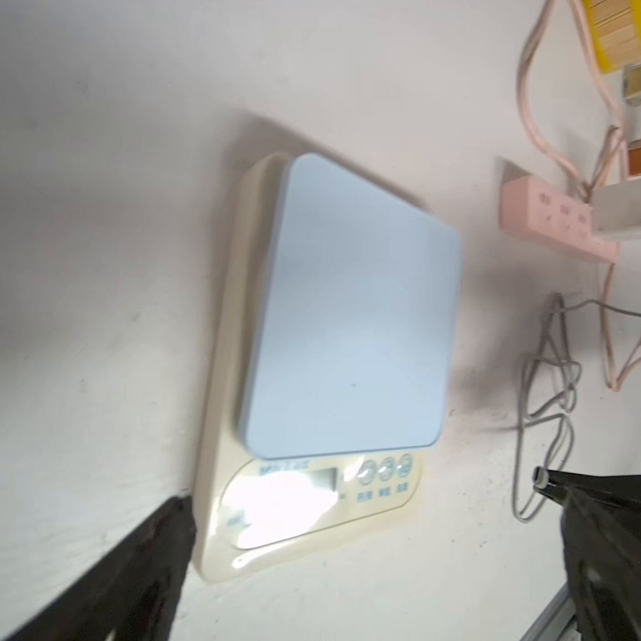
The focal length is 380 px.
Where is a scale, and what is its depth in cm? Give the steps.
Pixel: (326, 403)
Edge pixels: (304, 553), (359, 177)
Apparent size = sqrt((359 - 304)**2 + (553 - 177)**2) = 380 px
Actual size ~ 17.3 cm
Distance = focal length * actual size / apparent size = 380 * 17.3 / 380 = 17.3 cm
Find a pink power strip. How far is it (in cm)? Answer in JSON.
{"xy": [545, 215], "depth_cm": 33.1}
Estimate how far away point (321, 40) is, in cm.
20.9
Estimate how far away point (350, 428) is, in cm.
18.1
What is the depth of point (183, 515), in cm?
9.4
